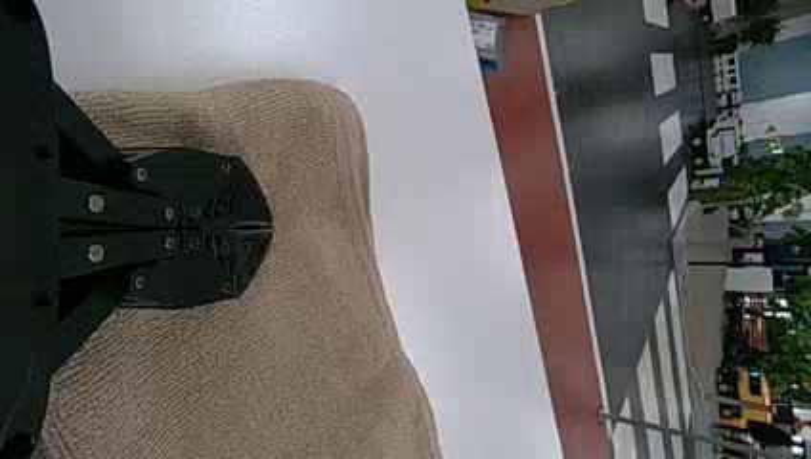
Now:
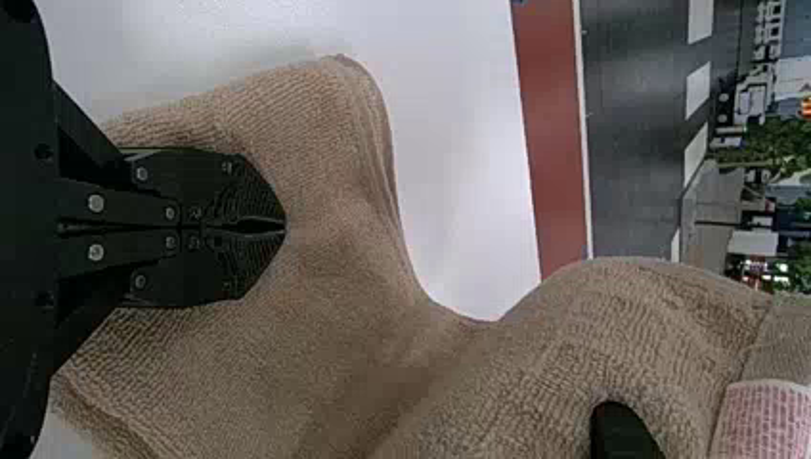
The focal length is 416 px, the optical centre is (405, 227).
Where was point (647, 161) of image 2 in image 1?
[632, 207]
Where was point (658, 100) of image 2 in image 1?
[635, 148]
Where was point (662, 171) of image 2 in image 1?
[649, 216]
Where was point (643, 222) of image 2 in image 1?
[636, 267]
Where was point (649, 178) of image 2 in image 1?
[636, 223]
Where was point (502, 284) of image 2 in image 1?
[494, 360]
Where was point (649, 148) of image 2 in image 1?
[632, 194]
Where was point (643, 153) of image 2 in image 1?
[627, 200]
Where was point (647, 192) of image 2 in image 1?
[636, 237]
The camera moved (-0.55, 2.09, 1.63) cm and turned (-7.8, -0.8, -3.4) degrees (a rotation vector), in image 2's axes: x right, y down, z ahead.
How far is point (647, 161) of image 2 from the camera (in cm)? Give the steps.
Match in image 1: (632, 207)
Lens distortion: small
With the camera's turn undone = (632, 207) rotated by (7.8, 0.8, 3.4) degrees = (645, 163)
Shift in x = 645 - 647 = -2 px, too small to triangulate
Estimated depth: about 322.4 cm
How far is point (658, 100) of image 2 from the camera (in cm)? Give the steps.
Match in image 1: (635, 148)
Lens distortion: small
With the camera's turn undone = (635, 148) rotated by (7.8, 0.8, 3.4) degrees = (657, 101)
Shift in x = 657 - 658 = -1 px, too small to triangulate
Estimated depth: about 327.8 cm
